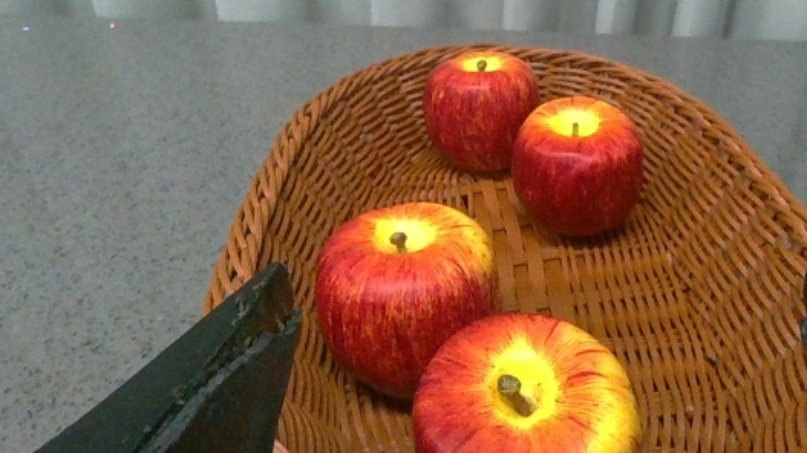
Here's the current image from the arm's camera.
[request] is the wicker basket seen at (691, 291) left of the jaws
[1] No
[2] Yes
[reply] 1
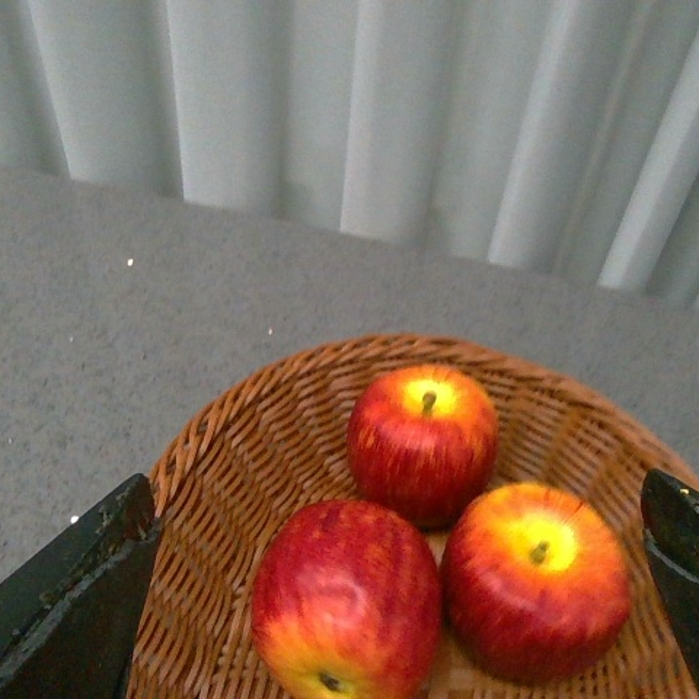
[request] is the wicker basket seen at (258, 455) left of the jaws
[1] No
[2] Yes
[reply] 2
